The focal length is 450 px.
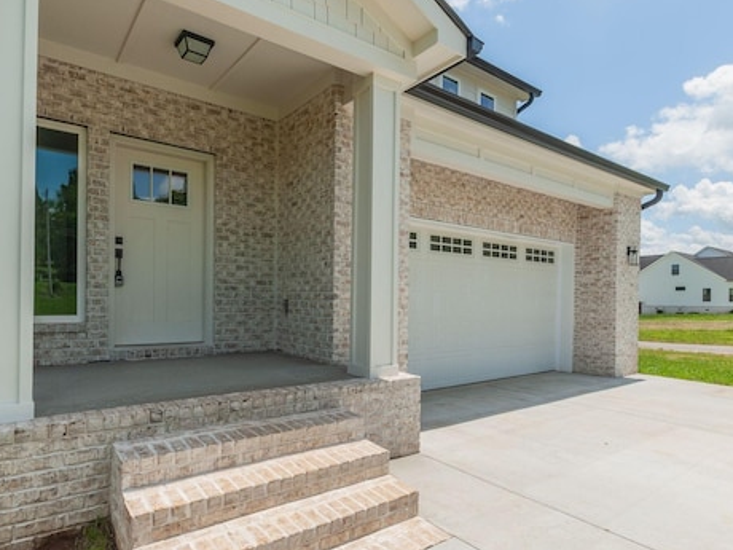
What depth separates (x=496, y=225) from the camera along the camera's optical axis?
7645 mm

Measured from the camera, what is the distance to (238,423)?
3087mm

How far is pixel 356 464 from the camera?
2966 millimetres

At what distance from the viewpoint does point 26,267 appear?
8.14 feet

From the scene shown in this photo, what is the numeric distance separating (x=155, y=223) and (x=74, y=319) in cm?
132

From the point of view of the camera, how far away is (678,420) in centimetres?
555

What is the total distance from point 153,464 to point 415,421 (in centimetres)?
234

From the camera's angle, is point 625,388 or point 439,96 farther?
point 625,388

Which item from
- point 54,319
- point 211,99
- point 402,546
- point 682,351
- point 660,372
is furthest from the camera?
point 682,351

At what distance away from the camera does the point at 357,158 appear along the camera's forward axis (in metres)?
4.16

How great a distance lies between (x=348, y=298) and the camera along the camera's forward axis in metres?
4.90

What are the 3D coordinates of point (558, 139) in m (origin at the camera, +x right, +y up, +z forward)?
(2.97, 2.10, 7.05)

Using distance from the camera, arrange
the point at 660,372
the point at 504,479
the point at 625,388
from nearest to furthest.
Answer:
the point at 504,479 → the point at 625,388 → the point at 660,372

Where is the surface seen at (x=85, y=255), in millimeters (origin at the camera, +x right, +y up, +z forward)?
(-2924, 198, 4582)

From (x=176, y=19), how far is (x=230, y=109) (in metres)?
1.56

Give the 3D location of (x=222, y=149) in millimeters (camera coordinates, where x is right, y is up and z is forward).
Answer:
(-1740, 1511, 5356)

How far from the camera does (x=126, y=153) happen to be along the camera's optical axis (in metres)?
4.91

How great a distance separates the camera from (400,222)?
17.1 feet

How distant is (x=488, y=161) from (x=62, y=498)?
20.1 ft

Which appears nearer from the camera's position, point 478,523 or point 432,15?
point 478,523

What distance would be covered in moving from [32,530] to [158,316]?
2.83m

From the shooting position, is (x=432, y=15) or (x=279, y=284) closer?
(x=432, y=15)

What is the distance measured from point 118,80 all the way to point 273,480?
173 inches
